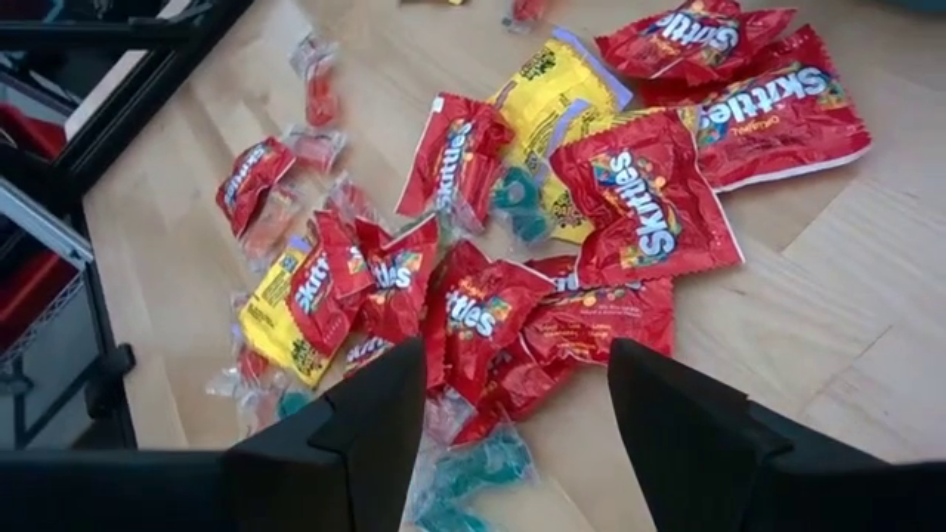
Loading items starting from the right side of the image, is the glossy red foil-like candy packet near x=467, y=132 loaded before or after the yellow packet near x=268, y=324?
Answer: Before.
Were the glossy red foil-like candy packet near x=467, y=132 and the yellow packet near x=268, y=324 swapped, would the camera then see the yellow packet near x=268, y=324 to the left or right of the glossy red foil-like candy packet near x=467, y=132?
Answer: Right.
